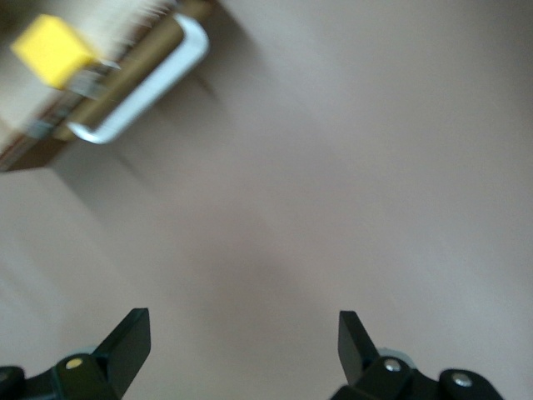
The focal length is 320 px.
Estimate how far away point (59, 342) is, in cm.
54.2
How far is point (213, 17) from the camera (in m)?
0.461
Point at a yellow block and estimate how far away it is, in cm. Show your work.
Position in the image: (51, 47)
Edge pixels: (33, 71), (73, 31)
Size in pixels = sqrt((73 - 33)**2 + (71 - 31)**2) = 57 px
Real size ~ 5.6 cm
Distance from the camera = focal length * real size / size in pixels = 320 * 5.6 / 57 = 31.4 cm
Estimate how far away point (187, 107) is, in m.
0.480
